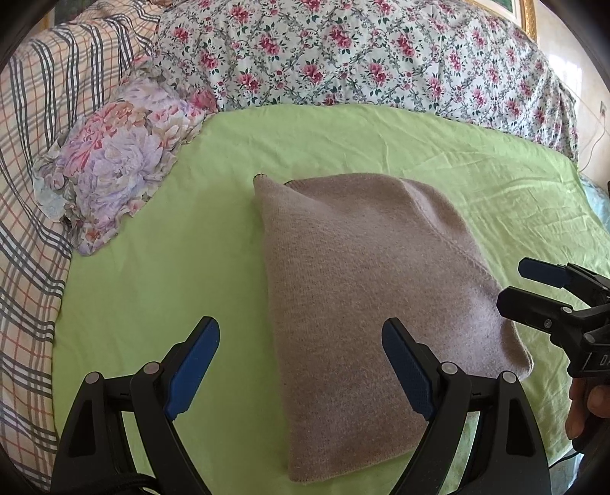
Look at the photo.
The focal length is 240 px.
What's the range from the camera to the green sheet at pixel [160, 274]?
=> 25.7 centimeters
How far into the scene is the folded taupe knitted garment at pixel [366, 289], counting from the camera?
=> 16.9 centimeters
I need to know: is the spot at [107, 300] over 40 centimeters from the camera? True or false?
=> false
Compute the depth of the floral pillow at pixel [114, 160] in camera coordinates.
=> 30.4 centimeters
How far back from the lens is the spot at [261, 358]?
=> 19.8 centimeters
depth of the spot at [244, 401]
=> 17.2 centimeters
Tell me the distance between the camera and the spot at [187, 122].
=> 42.9 centimeters
